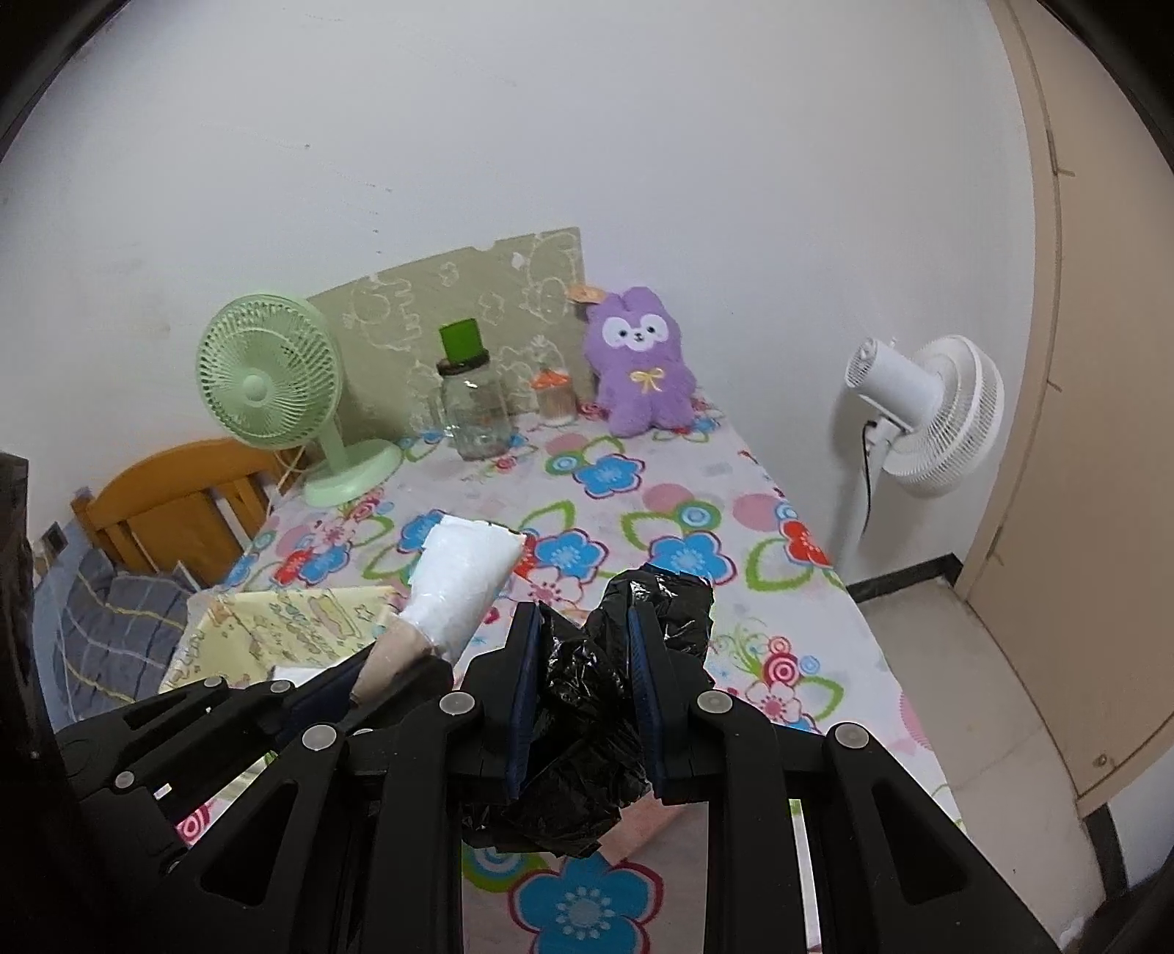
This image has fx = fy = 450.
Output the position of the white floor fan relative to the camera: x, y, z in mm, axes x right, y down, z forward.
(554, -162, 527)
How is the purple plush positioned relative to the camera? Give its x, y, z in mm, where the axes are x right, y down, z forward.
(68, -219, 576)
